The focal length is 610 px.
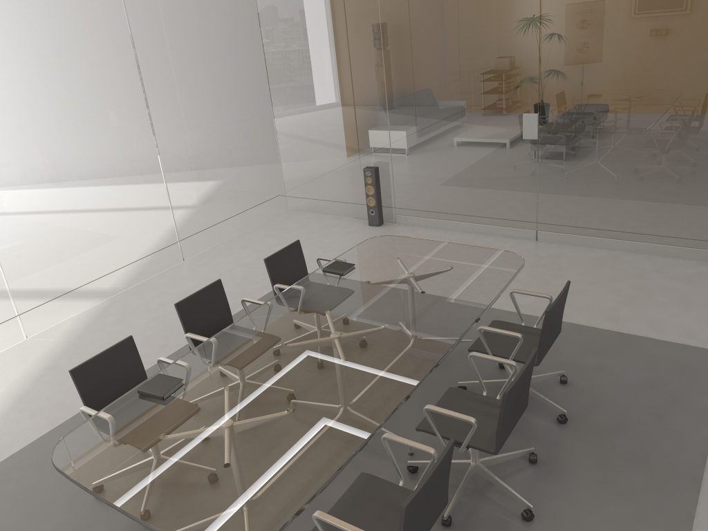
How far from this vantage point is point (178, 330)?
543cm

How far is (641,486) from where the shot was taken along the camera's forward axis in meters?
3.24

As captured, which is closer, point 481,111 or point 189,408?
point 189,408

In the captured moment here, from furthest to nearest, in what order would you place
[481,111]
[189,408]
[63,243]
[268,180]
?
1. [268,180]
2. [481,111]
3. [63,243]
4. [189,408]

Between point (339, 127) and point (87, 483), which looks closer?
point (87, 483)

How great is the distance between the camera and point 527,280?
562 cm

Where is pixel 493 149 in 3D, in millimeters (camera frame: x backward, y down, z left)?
(-6328, -1195, -1438)

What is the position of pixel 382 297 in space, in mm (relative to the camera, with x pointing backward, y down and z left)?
(-3978, 209, -186)

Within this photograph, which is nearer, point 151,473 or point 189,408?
point 151,473

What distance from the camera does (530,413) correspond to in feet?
12.7

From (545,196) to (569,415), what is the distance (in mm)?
2955

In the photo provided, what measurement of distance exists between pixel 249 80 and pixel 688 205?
496cm

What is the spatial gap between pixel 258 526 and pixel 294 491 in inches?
8.0

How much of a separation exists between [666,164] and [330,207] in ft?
12.9

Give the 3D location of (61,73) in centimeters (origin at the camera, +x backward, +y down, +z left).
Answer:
(-549, -172, 261)

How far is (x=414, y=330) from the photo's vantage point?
3.55 metres

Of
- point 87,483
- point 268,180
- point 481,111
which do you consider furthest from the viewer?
point 268,180

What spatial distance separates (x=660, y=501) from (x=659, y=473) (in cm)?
21

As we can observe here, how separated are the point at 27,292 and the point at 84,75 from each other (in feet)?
6.72

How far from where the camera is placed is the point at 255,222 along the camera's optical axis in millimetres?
7842

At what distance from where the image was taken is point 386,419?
2.83 metres

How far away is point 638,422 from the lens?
3701 millimetres

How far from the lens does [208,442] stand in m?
2.81
